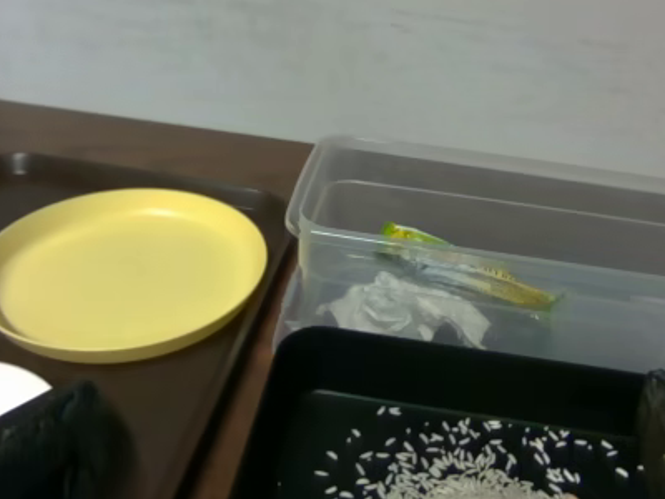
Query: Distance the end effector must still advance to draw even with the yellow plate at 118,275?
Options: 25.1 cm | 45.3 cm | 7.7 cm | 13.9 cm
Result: 25.1 cm
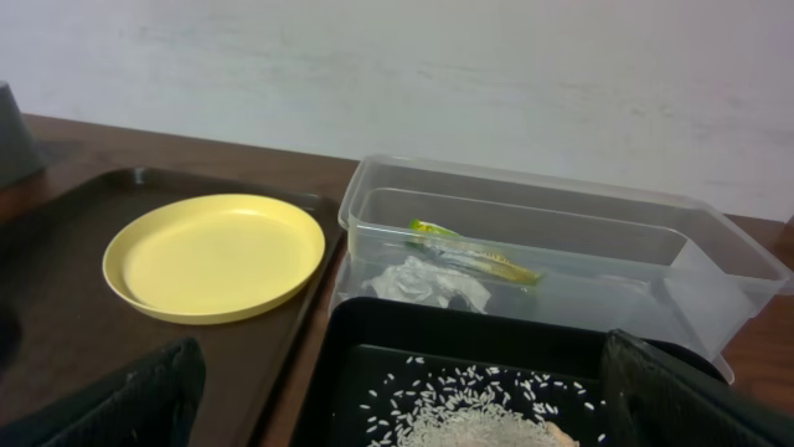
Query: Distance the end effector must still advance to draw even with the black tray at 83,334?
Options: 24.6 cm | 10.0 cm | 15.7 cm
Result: 15.7 cm
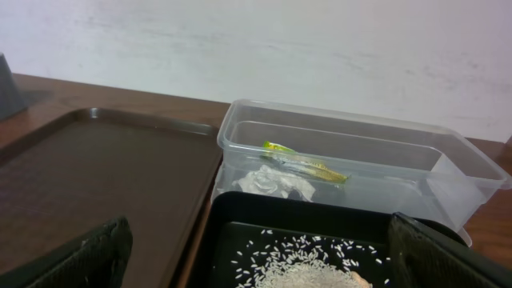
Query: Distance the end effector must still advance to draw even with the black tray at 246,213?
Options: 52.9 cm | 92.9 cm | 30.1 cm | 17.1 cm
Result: 17.1 cm
